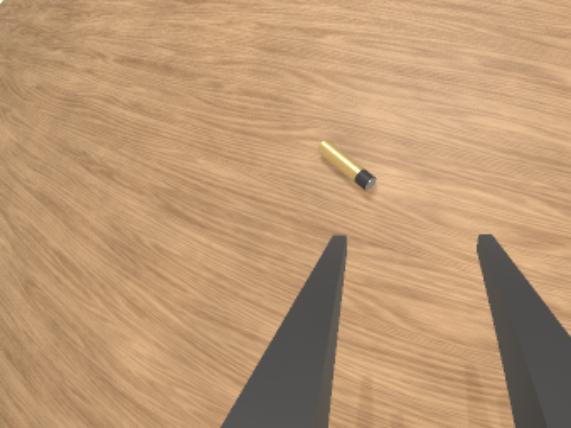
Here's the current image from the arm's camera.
camera range to the battery @ (346, 165): 26cm
point (69, 406) or point (425, 78) farther away: point (69, 406)
point (240, 213) distance from lens: 29cm
measured depth of point (511, 96): 23cm
point (16, 388) depth (from camera): 34cm
